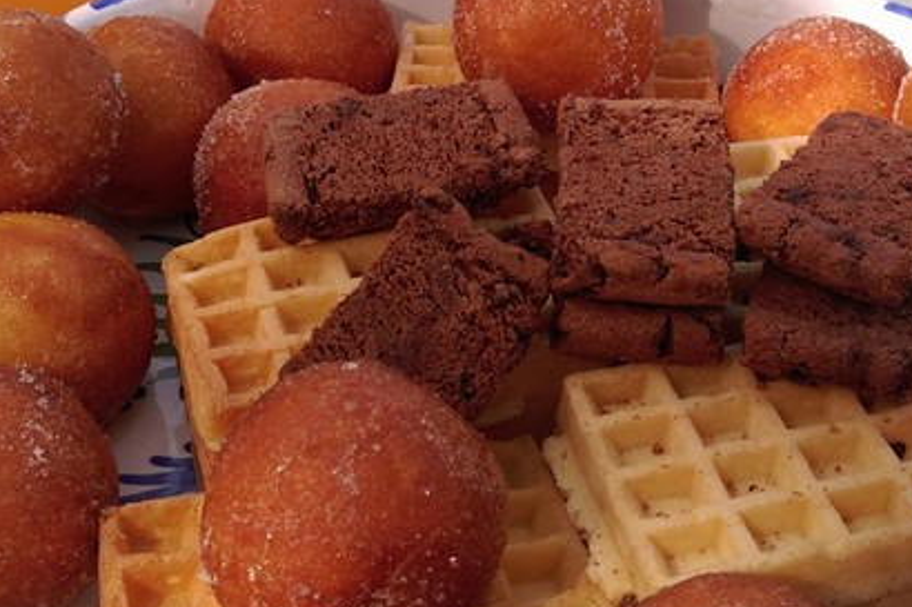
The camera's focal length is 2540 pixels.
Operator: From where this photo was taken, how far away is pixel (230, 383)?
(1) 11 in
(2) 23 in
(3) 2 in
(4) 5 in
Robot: 2
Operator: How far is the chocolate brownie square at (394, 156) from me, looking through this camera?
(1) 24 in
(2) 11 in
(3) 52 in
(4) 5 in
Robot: 1
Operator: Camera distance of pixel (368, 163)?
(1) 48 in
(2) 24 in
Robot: 2
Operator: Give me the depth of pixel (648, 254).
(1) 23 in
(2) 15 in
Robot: 1
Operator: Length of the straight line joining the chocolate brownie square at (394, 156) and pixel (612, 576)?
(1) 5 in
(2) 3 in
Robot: 1
